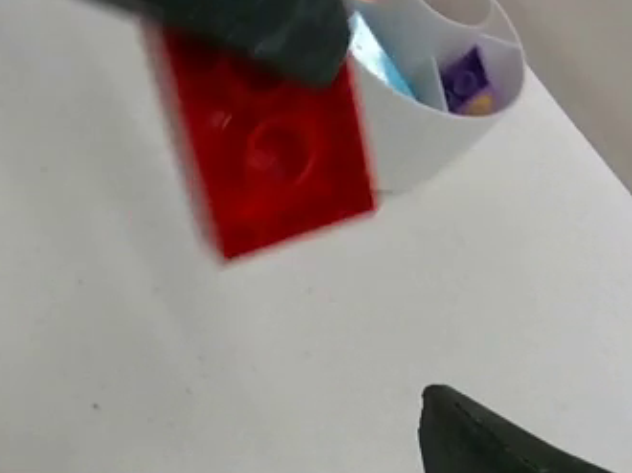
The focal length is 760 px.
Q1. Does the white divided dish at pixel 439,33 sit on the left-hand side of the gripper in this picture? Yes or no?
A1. no

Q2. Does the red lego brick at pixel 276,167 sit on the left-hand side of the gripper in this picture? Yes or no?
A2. no

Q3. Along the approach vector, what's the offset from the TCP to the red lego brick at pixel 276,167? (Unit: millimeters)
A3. It's 18 mm.

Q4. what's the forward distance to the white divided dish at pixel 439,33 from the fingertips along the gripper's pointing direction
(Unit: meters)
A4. That'd be 0.294 m.

